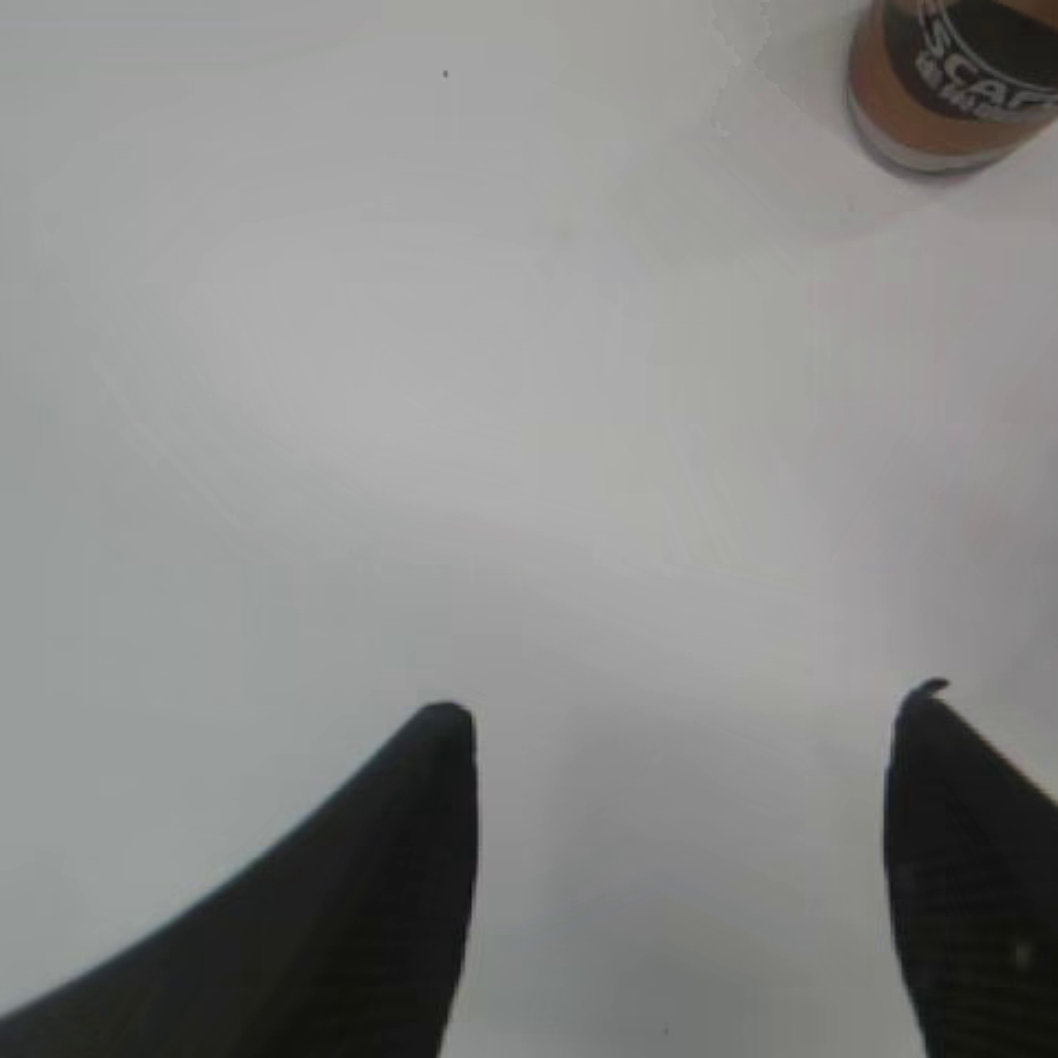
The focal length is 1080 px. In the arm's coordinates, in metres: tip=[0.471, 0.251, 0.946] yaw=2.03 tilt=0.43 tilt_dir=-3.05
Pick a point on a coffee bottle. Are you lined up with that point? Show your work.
Coffee bottle: at (995, 76)
Spot straight below the gripper: (566, 629)
Error right in the picture: about 0.092 m
Error up in the picture: about 0.133 m
Picture right, in the arm's axes = (cos(yaw), sin(yaw)) = (cos(2.03), sin(2.03)) = (-0.443, 0.896)
Picture up, in the arm's axes = (-sin(yaw), cos(yaw)) = (-0.896, -0.443)
Move = error right * picture right + error up * picture up = 0.092 * (-0.443, 0.896) + 0.133 * (-0.896, -0.443) = (-0.160, 0.024) m
Goal = tip + move = (0.471, 0.251) + (-0.160, 0.024) = (0.311, 0.275) m
Length of the move = sqrt((-0.160)^2 + 0.024^2) = 0.162 m
Lined up (within 0.02 m)? 0.162 >= 0.02, so no
